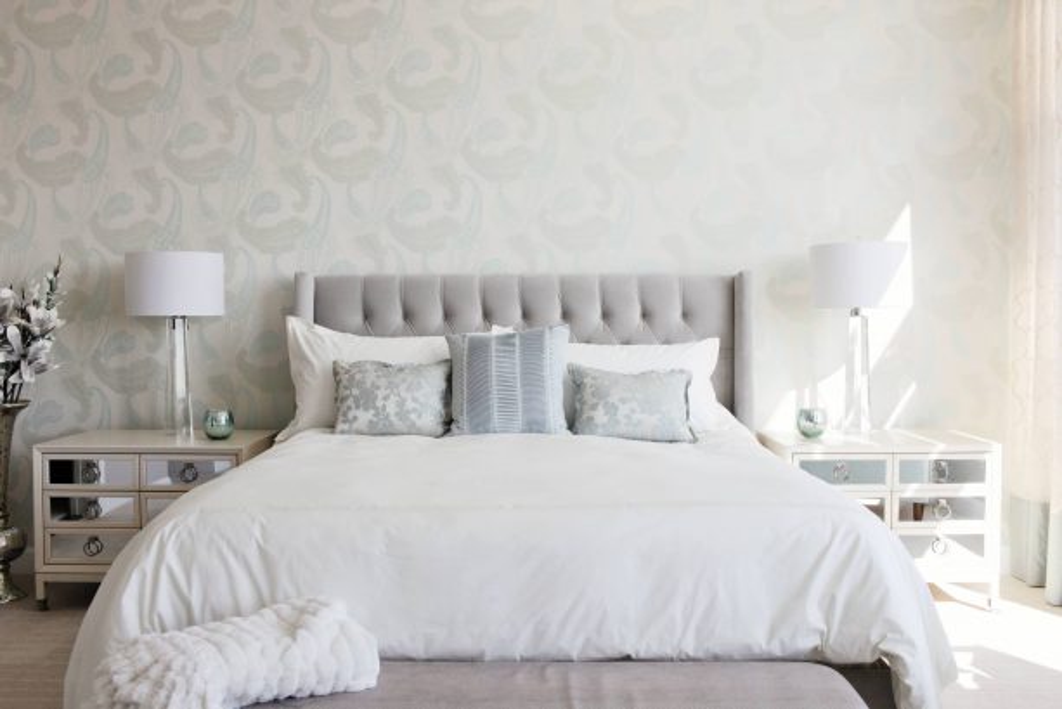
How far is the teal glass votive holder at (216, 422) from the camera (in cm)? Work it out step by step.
Endpoints: (218, 408), (218, 440)
Real size ≈ 13.4 cm
Apparent size = 440 − 408 = 32 px
Focal length ≈ 840 px
Depth = focal length × real size / apparent size = 840 × 13.4 / 32 = 351.8 cm
